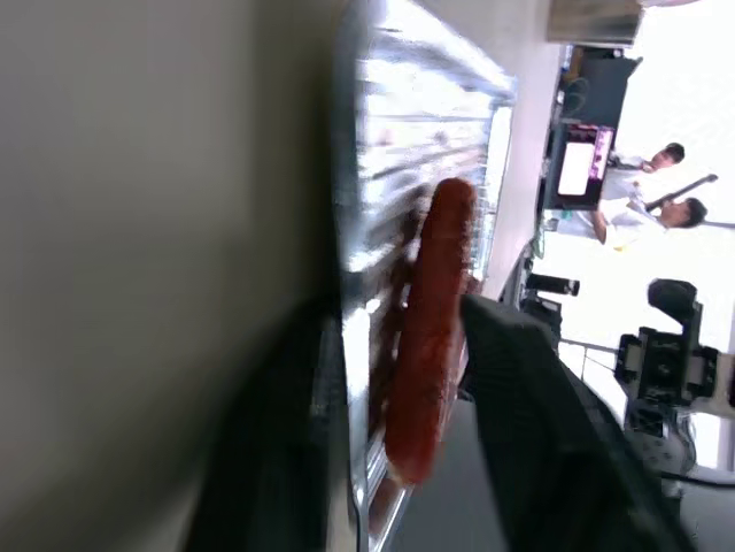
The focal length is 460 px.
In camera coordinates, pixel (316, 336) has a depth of 87 millimetres.
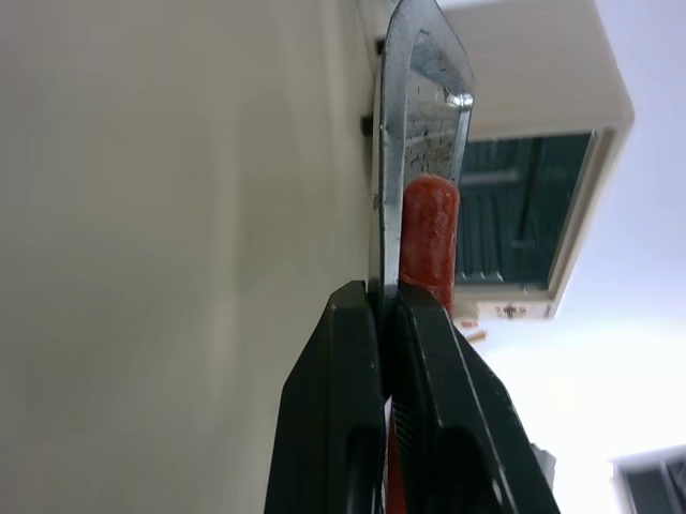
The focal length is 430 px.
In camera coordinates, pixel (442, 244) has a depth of 106 millimetres.
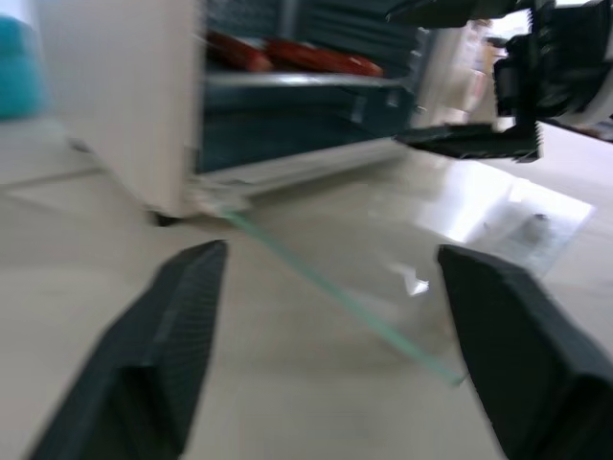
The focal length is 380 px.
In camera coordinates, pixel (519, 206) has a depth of 347 millimetres.
